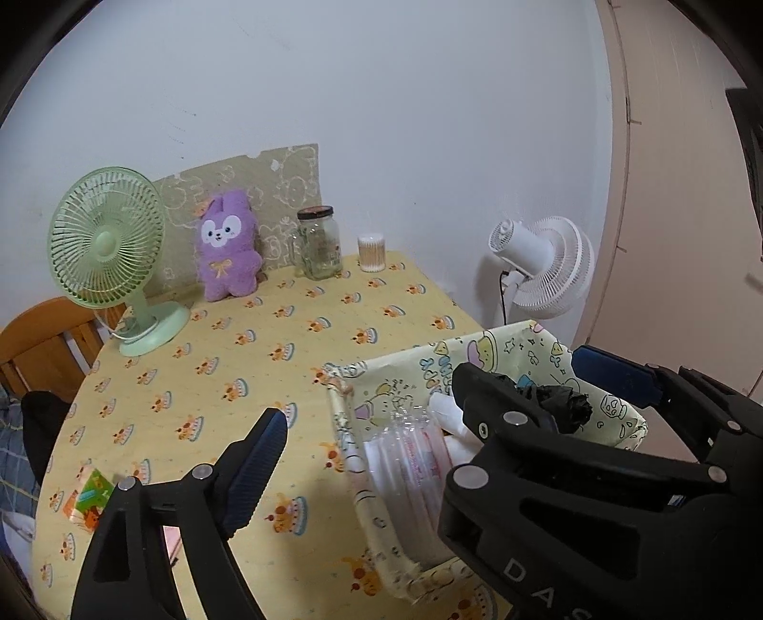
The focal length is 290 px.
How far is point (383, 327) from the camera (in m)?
0.426
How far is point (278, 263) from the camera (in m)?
0.643
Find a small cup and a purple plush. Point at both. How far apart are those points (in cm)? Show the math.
Small cup: pixel (372, 257), depth ~ 59.0 cm
Purple plush: pixel (229, 261), depth ~ 49.9 cm
Offset in the image plane ~ 27.5 cm
Depth offset = 59.0 - 49.9 = 9.1 cm
Total distance = sqrt(offset in the image plane**2 + depth offset**2) = sqrt(27.5**2 + 9.1**2) = 29.0 cm
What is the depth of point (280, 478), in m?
0.233
